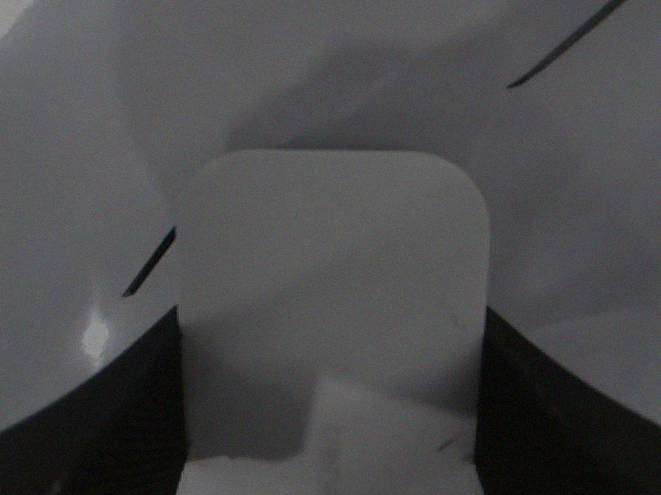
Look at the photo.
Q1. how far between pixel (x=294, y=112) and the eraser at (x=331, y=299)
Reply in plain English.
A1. The straight-line distance between pixel (x=294, y=112) and the eraser at (x=331, y=299) is 5.1 centimeters.

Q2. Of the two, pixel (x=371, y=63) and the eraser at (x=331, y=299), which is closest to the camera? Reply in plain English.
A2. Comparing pixel (x=371, y=63) with the eraser at (x=331, y=299), the nearer to the camera is the eraser at (x=331, y=299).

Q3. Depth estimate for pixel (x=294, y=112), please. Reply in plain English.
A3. Along the camera's viewing axis, pixel (x=294, y=112) is 12.5 centimeters out.

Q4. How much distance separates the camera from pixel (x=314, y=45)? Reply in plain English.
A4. Pixel (x=314, y=45) appears at a camera distance of 12.1 centimeters.

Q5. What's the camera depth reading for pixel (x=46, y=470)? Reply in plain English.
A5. Pixel (x=46, y=470) lies at roughly 6.1 centimeters from the camera.

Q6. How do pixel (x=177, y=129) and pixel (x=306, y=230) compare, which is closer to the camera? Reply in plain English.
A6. In the depth comparison of pixel (x=177, y=129) and pixel (x=306, y=230), the closer one is pixel (x=306, y=230).

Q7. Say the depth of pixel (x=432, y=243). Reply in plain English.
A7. The distance between the lens and pixel (x=432, y=243) is 9.8 centimeters.

